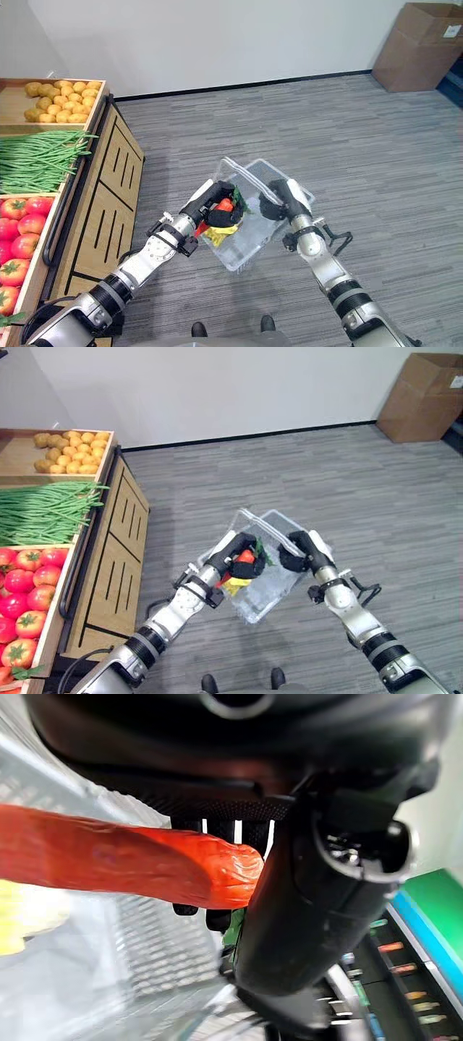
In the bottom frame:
Please report the distance between the lens and the spot at pixel (54, 877). Measure in metres.
0.096 m.
Work out how far the spot at pixel (94, 964) is from the camera's viewpoint. Measure in metres.
0.332 m.
Which is nearer to us in this shot, the spot at pixel (303, 925) or the spot at pixel (47, 843)?
The spot at pixel (303, 925).
